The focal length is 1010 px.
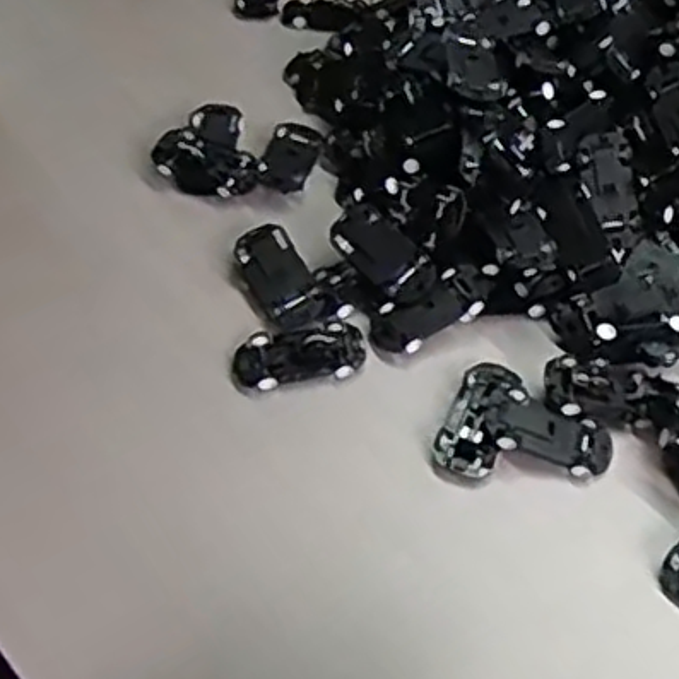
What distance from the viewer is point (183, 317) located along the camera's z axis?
55.4 cm

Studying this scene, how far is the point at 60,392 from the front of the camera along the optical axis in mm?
553

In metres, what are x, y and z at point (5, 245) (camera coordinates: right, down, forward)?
(-0.182, -0.055, 0.588)

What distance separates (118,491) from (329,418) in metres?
0.11

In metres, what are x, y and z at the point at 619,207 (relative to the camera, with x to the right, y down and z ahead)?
(0.153, -0.072, 0.534)

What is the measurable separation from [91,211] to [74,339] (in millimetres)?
77

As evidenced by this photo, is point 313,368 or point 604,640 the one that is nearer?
point 604,640

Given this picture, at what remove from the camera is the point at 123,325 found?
22.14 inches

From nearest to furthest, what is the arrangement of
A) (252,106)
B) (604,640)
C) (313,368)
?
1. (604,640)
2. (313,368)
3. (252,106)

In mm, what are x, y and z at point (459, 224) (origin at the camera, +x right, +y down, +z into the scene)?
(64, -61, 533)

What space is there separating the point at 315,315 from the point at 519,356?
0.11 m

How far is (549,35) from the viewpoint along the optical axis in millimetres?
586

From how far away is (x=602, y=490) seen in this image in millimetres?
480

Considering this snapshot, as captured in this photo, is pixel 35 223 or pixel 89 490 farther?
pixel 35 223

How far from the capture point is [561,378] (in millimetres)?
500

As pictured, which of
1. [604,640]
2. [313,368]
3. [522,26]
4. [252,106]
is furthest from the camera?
[252,106]

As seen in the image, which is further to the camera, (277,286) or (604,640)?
(277,286)

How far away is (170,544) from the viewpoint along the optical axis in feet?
1.67

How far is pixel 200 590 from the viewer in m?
0.49

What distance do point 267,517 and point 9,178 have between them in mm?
259

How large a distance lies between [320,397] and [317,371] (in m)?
0.01

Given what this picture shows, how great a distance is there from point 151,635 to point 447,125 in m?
0.29

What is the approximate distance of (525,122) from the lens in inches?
21.52
